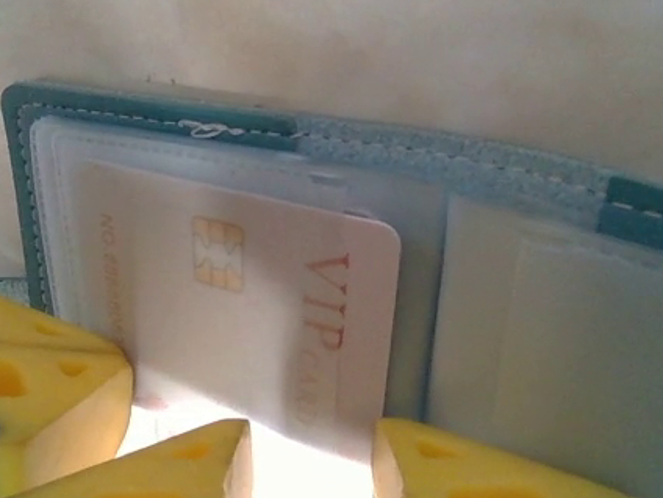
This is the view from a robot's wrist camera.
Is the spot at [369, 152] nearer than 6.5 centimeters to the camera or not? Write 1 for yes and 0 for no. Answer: 0
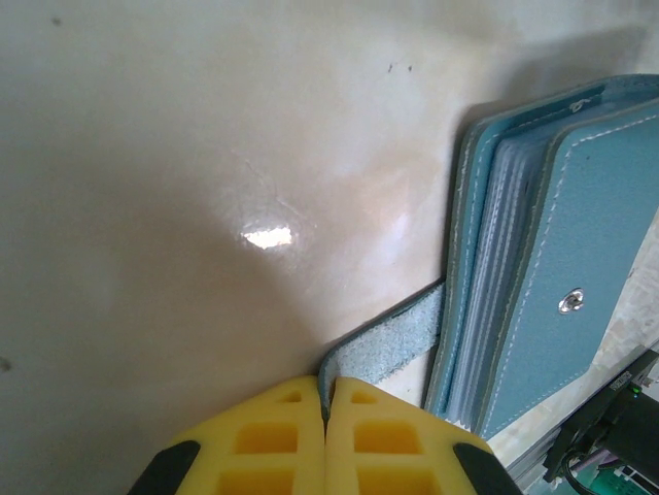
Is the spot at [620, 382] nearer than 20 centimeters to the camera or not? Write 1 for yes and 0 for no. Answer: 0
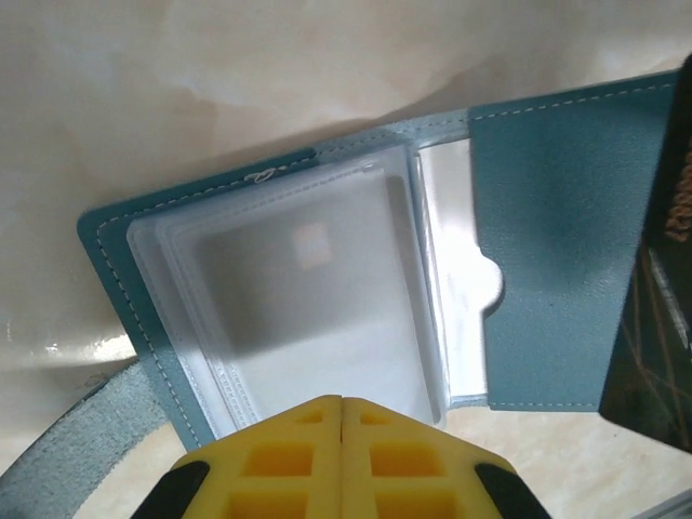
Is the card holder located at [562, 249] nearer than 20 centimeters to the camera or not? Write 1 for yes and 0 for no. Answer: 1
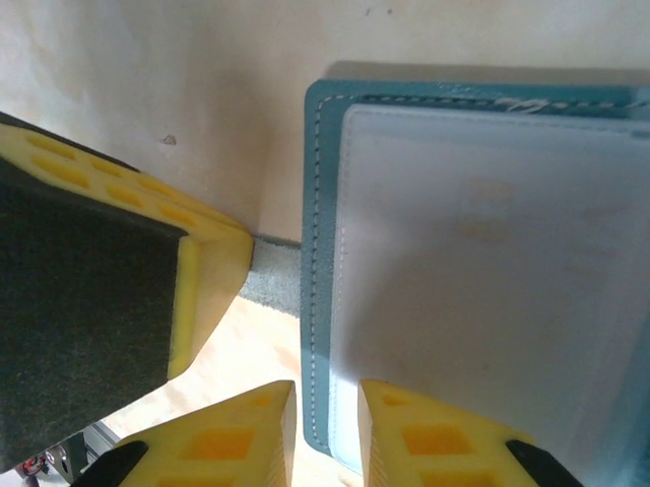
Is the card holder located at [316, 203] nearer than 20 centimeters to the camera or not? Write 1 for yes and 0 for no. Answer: 1
